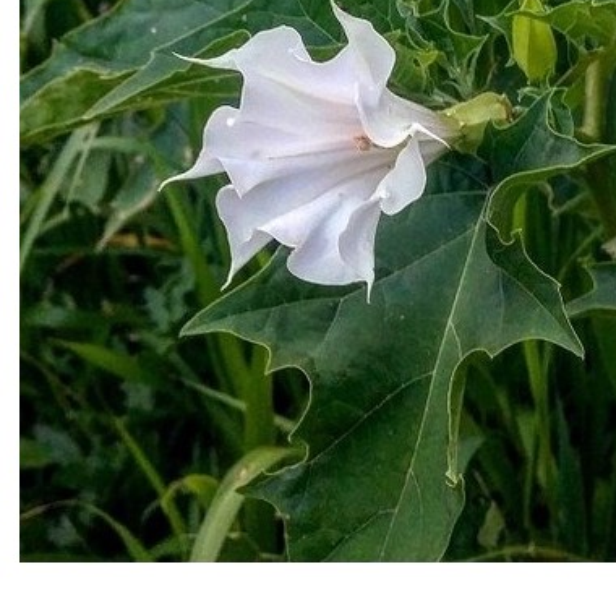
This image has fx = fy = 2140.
Lengthwise, the green leaf located at column 396, row 363 comes in at around 6 inches.
The white trumpet flower measures 3 inches across.
For the green leaf located at column 396, row 363, the width is 4 inches.
The green leaf located at column 396, row 363 and the white trumpet flower located at column 318, row 151 are 3 inches apart.
